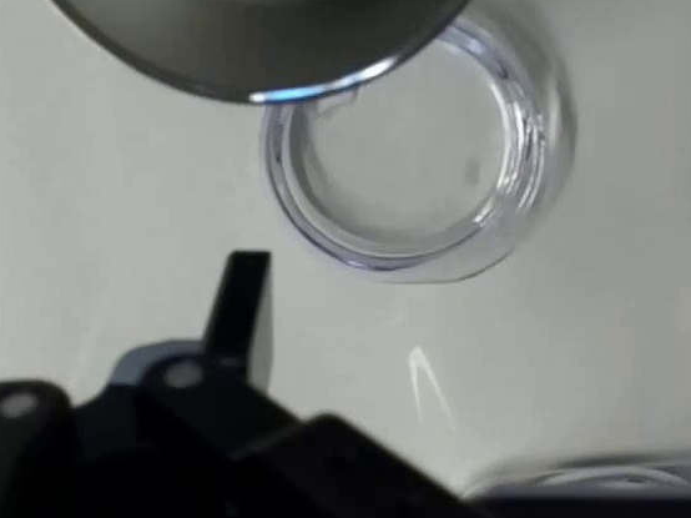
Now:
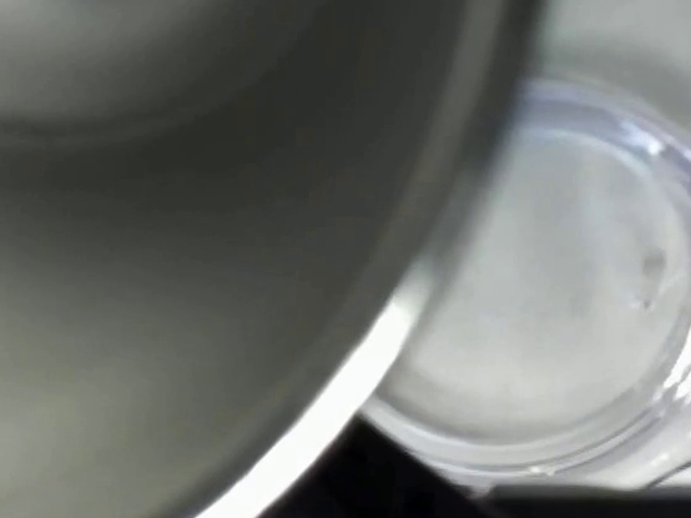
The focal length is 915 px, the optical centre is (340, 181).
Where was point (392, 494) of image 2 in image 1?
on the gripper
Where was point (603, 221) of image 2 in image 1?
[505, 111]
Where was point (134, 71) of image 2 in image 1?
out of view
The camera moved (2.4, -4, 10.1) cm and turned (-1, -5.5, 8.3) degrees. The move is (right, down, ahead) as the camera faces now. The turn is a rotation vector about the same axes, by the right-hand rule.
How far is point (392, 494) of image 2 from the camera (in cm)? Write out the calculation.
Match in image 1: it moves with the camera, so can't triangulate
Depth ~ 8.6 cm
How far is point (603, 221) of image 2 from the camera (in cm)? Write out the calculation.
Match in image 1: (505, 111)
Lens distortion: small
Without the rotation = (505, 111) rotated by (1, 5.5, -8.3) degrees = (584, 63)
Disparity in y = 63 - 221 = -158 px
Pixels from centre = 63 - 181 = -118 px
Depth = (focal length * move down - pixels from centre * move ahead) / disparity = (915 * (-4) - (-118) * 10.1) / (-158) = (-3660 - (-1191.8)) / (-158) = -2468.2 / (-158) = 15.6 cm
